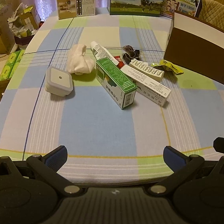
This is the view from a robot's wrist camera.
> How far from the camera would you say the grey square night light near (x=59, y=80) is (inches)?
11.8
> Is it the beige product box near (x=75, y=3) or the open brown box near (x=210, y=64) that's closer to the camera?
open brown box
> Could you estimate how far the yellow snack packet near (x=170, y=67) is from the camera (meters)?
0.373
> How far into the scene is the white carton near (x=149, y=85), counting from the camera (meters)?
0.312
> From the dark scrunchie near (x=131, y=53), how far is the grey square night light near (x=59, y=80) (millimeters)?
204
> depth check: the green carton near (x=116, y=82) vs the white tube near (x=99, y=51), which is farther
white tube
